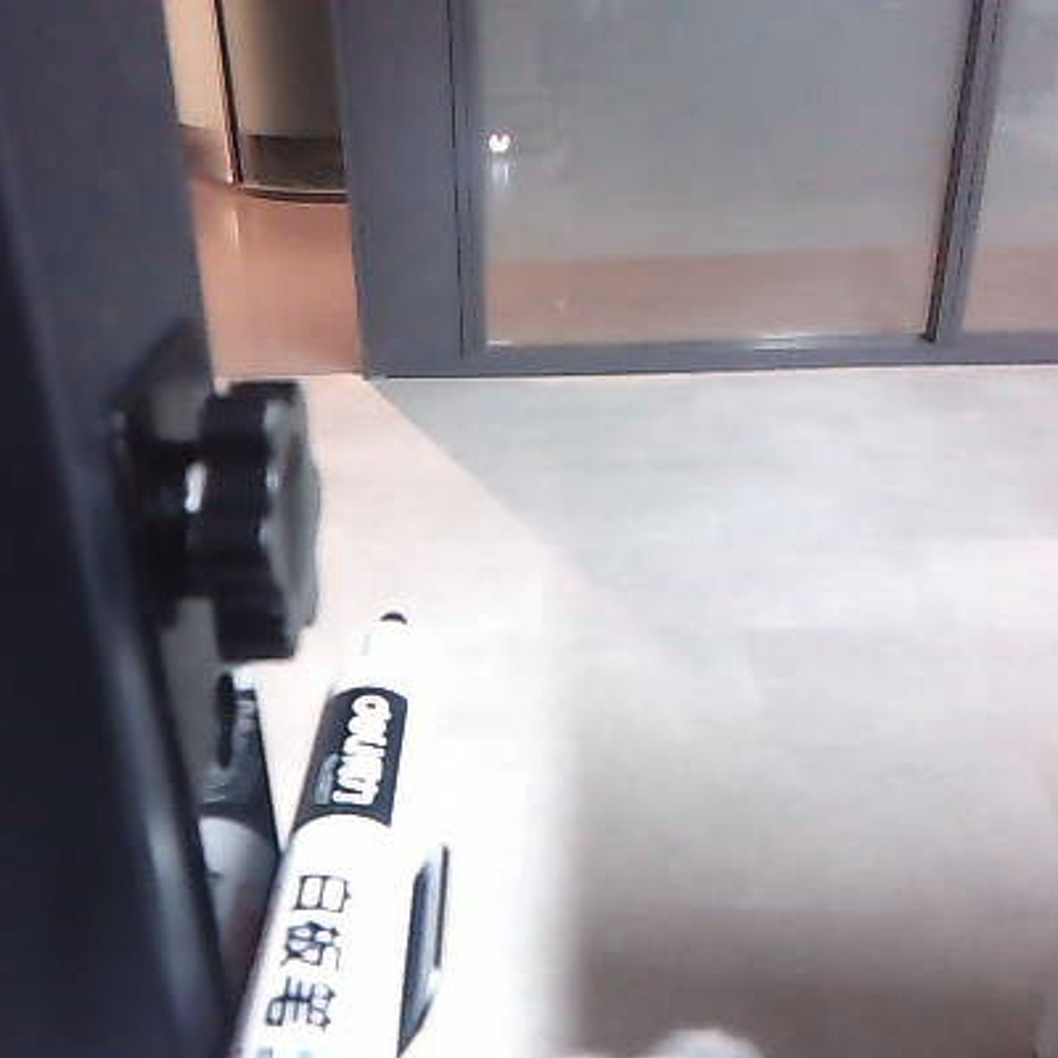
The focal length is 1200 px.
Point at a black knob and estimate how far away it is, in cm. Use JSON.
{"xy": [255, 477], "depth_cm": 9.0}
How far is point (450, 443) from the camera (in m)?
2.415
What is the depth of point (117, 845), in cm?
9.4
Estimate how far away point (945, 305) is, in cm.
254.3
